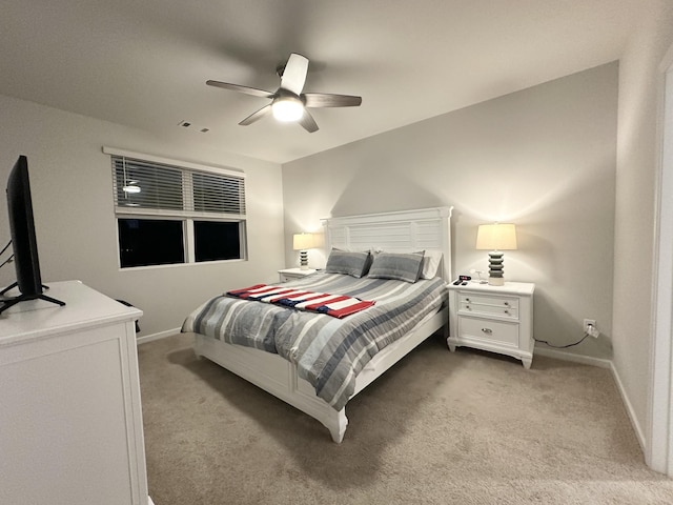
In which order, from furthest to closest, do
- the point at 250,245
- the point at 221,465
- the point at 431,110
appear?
1. the point at 250,245
2. the point at 431,110
3. the point at 221,465

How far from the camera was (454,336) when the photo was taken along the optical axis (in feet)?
8.78

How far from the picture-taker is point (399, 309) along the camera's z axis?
2139mm

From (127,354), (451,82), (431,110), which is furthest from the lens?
(431,110)

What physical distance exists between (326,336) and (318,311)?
0.28 m

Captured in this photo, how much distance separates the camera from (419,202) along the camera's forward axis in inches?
131

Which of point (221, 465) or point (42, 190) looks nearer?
point (221, 465)

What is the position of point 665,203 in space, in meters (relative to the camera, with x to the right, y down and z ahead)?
(1.53, -0.23, 1.27)

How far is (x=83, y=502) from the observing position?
0.92m

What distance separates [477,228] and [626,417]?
1.73m

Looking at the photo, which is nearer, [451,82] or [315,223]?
[451,82]

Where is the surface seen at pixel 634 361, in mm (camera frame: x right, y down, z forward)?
(1793, 655, 1648)

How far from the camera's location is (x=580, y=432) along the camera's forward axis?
1567mm

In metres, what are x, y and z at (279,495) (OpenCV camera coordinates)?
(-0.26, 1.11, 1.25)

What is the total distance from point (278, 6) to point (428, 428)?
2648 mm

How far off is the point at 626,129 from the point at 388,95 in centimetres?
182

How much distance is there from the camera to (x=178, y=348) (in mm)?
2969

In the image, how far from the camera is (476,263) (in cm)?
293

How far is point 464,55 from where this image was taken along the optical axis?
6.74ft

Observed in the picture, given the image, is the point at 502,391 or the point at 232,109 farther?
the point at 232,109

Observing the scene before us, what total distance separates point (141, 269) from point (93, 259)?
45 cm

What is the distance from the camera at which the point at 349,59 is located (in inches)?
82.0

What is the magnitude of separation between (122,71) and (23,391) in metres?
2.37
